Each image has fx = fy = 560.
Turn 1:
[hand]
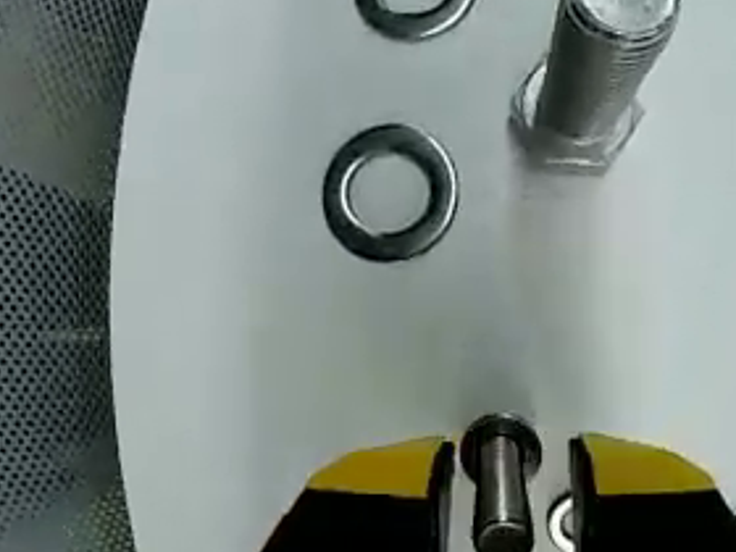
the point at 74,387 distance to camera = 183 millimetres.
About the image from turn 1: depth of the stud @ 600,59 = 78 millimetres.
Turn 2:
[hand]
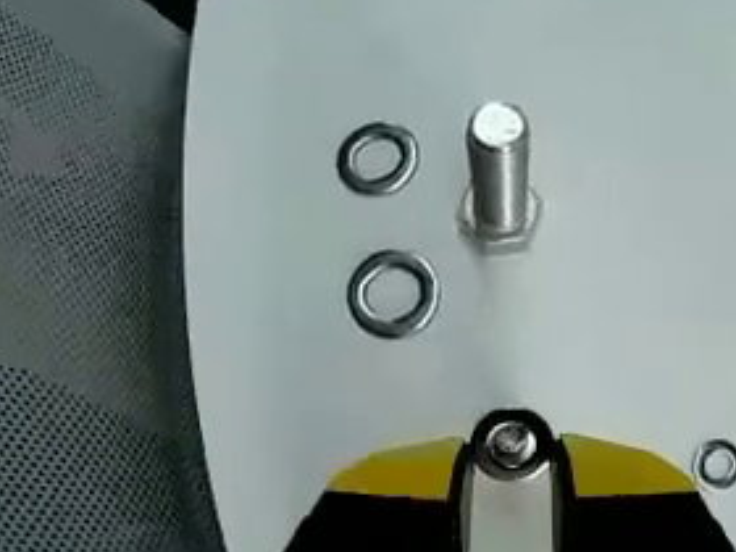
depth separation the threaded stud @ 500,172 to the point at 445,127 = 73 millimetres.
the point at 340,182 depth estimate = 239 millimetres.
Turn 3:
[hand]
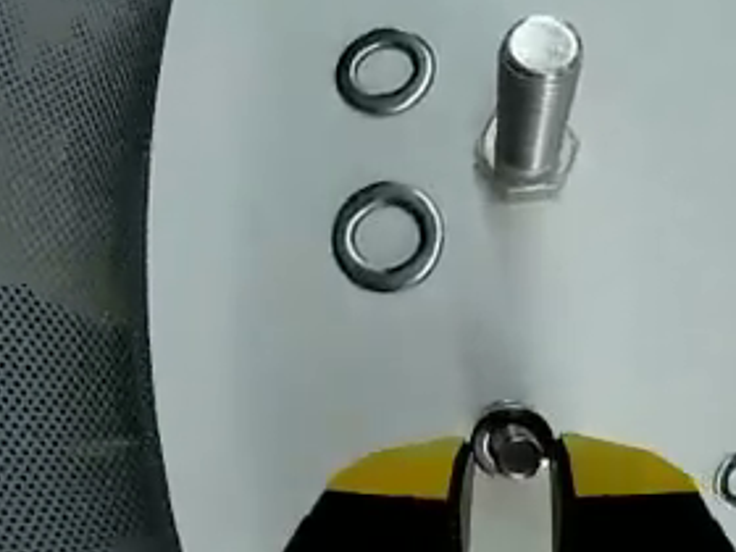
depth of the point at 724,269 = 152 millimetres.
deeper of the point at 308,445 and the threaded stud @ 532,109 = The point at 308,445.
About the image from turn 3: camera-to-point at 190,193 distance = 197 millimetres.
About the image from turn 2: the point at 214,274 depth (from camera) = 237 millimetres.
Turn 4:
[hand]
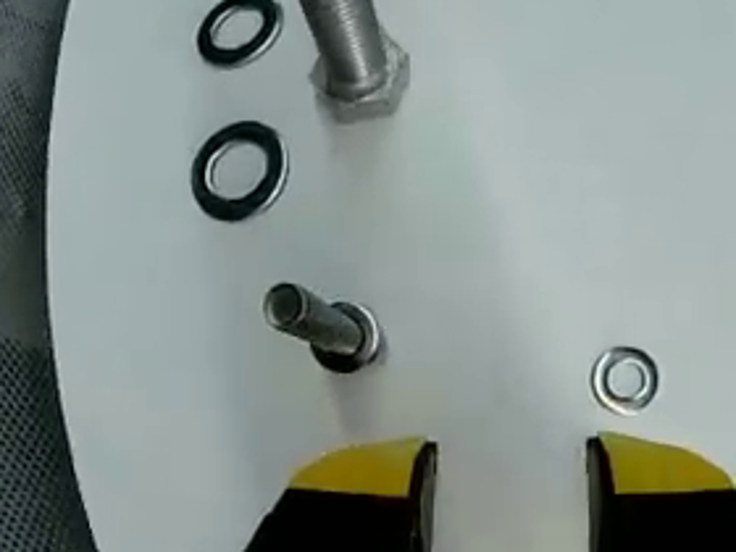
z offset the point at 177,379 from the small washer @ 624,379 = 27 millimetres.
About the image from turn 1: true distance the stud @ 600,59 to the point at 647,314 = 75 millimetres.
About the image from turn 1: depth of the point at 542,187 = 135 millimetres.
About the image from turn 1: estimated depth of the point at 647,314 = 127 millimetres.
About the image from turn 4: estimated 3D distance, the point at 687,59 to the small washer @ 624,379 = 115 millimetres.
